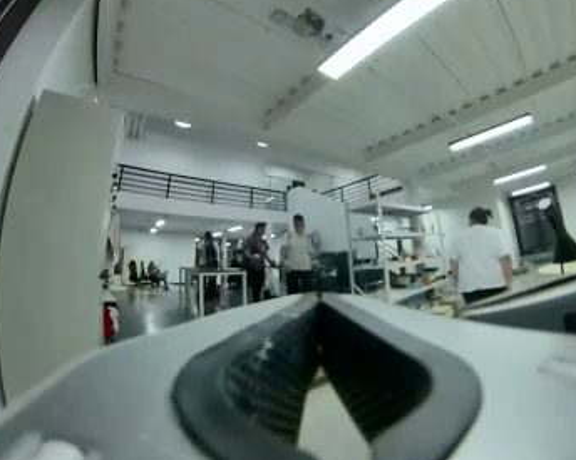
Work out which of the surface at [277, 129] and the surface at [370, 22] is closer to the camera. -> The surface at [370, 22] is in front.
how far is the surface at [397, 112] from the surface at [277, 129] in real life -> My estimate is 1.50 m.
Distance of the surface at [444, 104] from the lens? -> Looks like 2.40 m.
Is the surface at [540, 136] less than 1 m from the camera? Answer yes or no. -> no
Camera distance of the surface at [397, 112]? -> Maybe 2.64 m.
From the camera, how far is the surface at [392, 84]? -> Close to 2.13 m.
